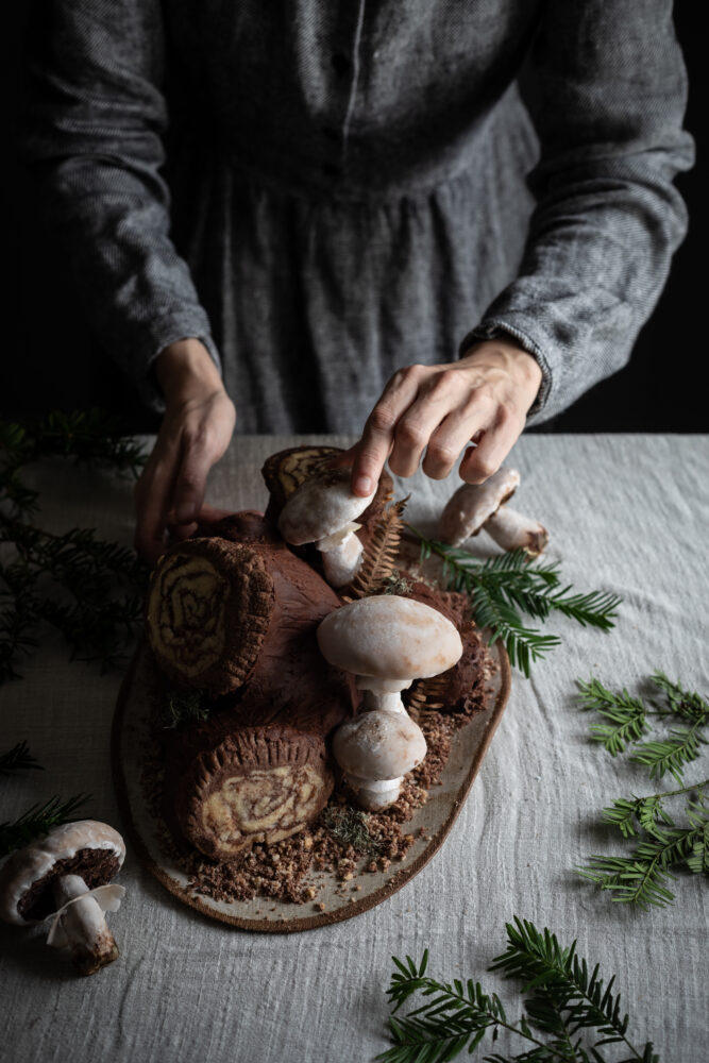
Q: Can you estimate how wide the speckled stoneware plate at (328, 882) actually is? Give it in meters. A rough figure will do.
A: Best guess: 0.18 m.
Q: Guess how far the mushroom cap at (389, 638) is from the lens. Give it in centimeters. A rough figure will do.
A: Close to 67 cm.
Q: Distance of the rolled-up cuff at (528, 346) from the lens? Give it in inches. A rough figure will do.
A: I'd estimate 33 in.
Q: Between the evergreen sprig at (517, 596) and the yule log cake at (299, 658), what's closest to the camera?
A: The yule log cake.
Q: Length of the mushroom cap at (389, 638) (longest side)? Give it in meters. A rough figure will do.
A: Around 0.07 m, longest side.
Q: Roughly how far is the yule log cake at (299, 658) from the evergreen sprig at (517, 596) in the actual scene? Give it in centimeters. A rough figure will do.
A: Close to 18 cm.
